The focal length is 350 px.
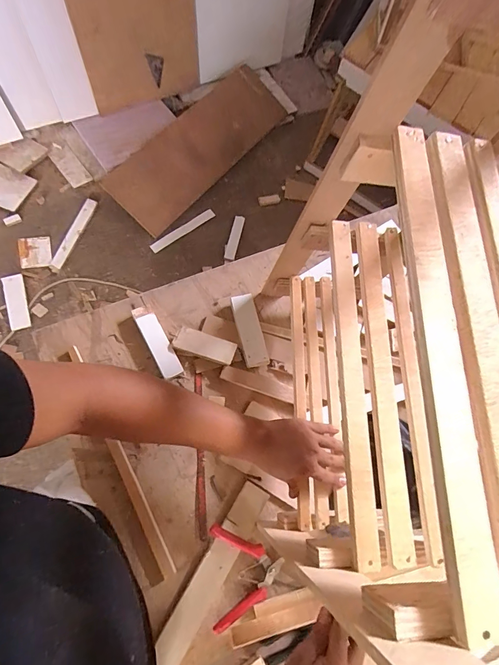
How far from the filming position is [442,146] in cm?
35.4

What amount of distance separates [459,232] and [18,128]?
196.6cm

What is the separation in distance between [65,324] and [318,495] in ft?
1.793

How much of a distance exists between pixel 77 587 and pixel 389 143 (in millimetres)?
555

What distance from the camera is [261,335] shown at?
69.3 cm

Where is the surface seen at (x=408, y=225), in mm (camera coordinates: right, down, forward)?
(148, -100, 321)

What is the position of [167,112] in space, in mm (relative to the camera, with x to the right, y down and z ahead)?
(-385, -1034, 1628)

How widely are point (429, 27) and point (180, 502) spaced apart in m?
0.679

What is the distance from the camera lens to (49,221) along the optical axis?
1.490 meters

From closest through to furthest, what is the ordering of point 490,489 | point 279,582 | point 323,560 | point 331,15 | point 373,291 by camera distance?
point 490,489
point 323,560
point 373,291
point 279,582
point 331,15

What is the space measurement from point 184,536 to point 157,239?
1.280 meters

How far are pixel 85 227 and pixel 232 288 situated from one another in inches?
42.46

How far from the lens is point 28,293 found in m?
1.380

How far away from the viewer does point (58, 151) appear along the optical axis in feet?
5.119

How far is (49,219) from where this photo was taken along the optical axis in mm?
1494

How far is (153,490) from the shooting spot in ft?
1.969

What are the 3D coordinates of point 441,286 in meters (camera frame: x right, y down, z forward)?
(0.168, -0.040, 0.302)

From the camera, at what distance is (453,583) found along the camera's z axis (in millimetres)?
240

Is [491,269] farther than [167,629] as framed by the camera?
No

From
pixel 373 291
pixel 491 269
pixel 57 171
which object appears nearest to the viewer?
pixel 491 269

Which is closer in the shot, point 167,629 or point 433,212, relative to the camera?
point 433,212

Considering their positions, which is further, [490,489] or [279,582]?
[279,582]

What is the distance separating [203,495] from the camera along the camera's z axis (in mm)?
615
